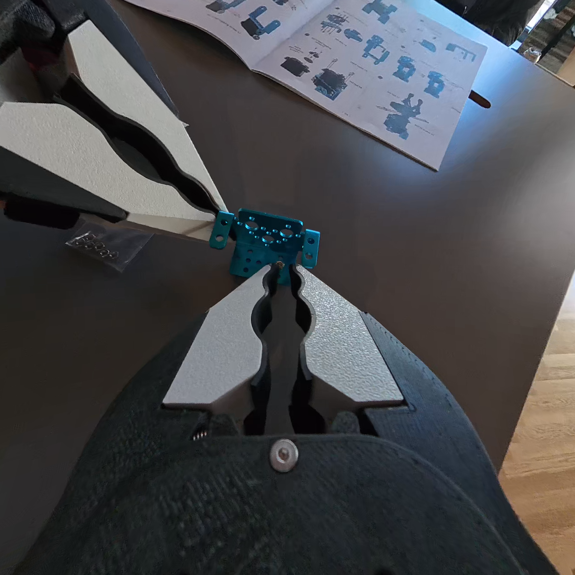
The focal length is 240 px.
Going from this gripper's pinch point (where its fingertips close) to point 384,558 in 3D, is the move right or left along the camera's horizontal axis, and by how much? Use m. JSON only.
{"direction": "right", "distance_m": 0.017}

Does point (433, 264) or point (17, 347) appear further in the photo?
point (433, 264)

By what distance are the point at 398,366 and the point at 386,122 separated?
0.874 feet

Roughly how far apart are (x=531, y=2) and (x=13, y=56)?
79.08 inches

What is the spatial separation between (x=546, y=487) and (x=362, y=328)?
6.079 ft

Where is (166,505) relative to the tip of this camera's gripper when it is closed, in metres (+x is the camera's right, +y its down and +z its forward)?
(-0.020, 0.053, -0.110)

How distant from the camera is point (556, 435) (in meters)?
1.236

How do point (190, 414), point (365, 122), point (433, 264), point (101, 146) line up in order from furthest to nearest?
1. point (365, 122)
2. point (433, 264)
3. point (101, 146)
4. point (190, 414)

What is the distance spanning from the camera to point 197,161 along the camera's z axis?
0.126 metres

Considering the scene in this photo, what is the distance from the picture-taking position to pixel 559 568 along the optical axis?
104.4 cm

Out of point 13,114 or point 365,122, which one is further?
point 365,122

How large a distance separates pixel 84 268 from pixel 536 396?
1947 mm

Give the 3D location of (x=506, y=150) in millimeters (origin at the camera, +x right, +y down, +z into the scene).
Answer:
(238, -149, 262)

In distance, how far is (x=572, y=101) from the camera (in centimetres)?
32.6

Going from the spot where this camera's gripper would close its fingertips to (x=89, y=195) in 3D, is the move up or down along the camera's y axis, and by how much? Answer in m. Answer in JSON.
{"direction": "up", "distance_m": 0.021}

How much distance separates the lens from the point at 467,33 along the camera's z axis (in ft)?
1.137

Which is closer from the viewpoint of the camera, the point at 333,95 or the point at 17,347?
the point at 17,347

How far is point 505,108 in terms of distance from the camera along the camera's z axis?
293mm

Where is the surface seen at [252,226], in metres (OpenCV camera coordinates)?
(-0.022, -0.038, 0.151)

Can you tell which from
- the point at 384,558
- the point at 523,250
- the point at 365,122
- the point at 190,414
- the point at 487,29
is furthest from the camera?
the point at 487,29

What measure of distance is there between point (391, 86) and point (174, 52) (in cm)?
22.9

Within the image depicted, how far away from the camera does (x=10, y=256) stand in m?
0.143

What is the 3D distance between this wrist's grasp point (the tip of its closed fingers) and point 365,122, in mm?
192

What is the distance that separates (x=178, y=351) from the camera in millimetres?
79

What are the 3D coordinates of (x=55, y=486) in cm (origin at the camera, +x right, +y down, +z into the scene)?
(-10.7, 9.2, 11.1)

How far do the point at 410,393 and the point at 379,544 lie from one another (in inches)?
1.38

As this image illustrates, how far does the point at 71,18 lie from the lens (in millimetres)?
87
